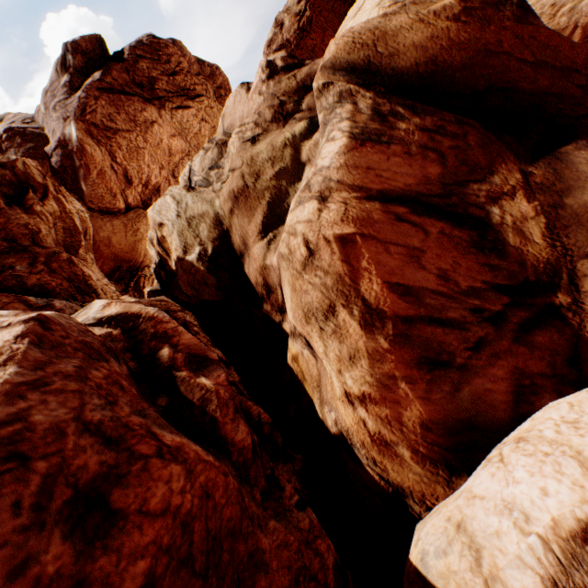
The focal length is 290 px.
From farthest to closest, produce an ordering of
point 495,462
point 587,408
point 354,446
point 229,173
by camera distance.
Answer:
point 229,173, point 354,446, point 495,462, point 587,408

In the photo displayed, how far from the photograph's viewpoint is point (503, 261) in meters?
5.26

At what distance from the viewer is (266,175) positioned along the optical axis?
764 centimetres

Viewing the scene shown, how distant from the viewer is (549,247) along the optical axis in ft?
16.7

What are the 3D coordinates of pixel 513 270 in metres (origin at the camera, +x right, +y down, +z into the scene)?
(3.89, -0.42, 5.21)

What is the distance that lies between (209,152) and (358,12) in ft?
107

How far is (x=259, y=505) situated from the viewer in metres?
4.05

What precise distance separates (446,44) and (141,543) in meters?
8.85

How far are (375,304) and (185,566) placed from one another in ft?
11.6

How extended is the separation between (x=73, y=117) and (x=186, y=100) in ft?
30.3

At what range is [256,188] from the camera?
7656 mm

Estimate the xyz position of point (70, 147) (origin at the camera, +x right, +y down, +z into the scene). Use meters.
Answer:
(-16.99, -11.13, 22.33)

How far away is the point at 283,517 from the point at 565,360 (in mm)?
5050

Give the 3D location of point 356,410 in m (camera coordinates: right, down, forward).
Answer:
(0.98, 1.84, 4.66)

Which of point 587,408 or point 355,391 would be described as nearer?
point 587,408

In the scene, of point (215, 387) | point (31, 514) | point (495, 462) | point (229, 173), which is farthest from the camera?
point (229, 173)

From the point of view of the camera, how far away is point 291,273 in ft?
17.1

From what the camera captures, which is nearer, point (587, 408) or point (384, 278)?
point (587, 408)

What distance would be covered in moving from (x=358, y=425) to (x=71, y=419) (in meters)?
3.85

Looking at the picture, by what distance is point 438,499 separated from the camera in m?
4.38

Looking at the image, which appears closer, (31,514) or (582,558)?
(31,514)

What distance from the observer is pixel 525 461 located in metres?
2.79

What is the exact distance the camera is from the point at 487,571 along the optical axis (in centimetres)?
253
